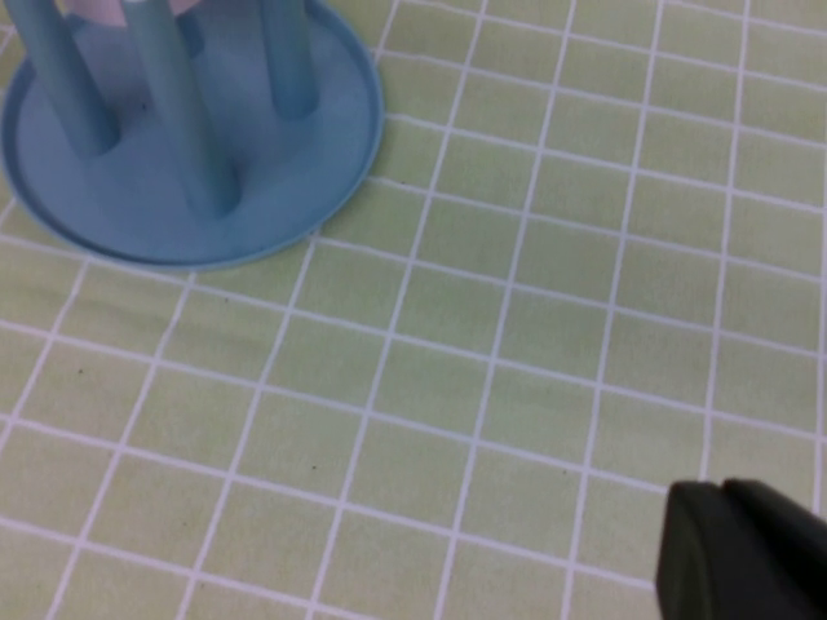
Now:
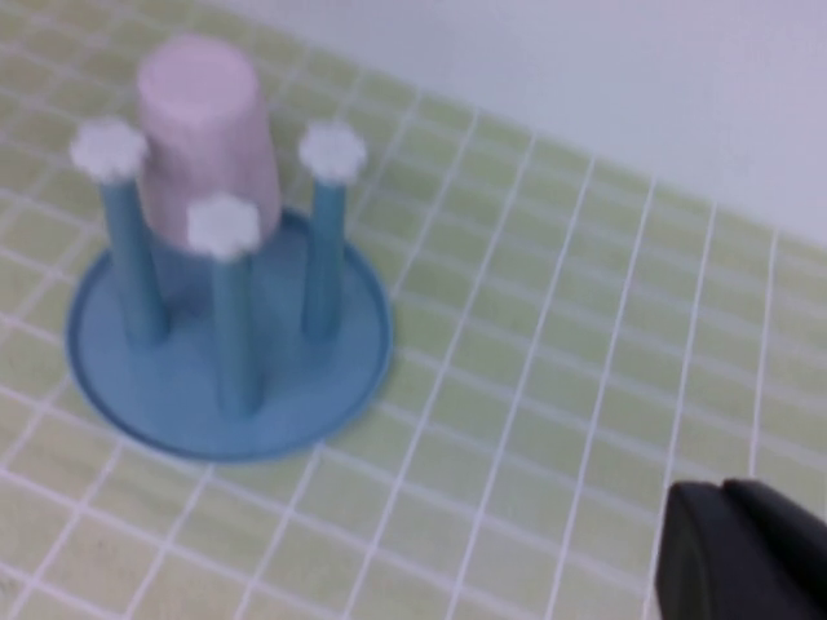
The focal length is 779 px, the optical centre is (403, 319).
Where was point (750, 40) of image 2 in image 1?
out of view
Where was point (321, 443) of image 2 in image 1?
[316, 233]
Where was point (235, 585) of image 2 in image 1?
[241, 394]
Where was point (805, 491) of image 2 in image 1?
out of view
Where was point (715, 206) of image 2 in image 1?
out of view
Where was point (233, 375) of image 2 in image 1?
[194, 163]
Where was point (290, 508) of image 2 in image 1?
[289, 305]
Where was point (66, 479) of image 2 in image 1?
[31, 308]
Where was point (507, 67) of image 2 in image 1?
out of view
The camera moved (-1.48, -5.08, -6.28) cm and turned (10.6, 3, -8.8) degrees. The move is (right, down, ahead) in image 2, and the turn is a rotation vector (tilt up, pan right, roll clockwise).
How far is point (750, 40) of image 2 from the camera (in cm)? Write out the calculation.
In image 1: out of view, so can't triangulate
Estimated depth ~ 50.5 cm
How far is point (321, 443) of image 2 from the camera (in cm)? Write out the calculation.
In image 1: (316, 233)
Lens distortion: small
Corrected for the turn = (316, 233) rotated by (-10.6, -3, 8.8) degrees = (278, 361)
Parallax in y = 361 - 443 = -82 px
Pixels from centre = 361 - 319 = 42 px
Depth = (focal length * move down - pixels from centre * move ahead) / parallax = (779 * (-5.08) - 42 * (-6.28)) / (-82) = (-3957.32 - (-263.76)) / (-82) = -3693.56 / (-82) = 45.0 cm
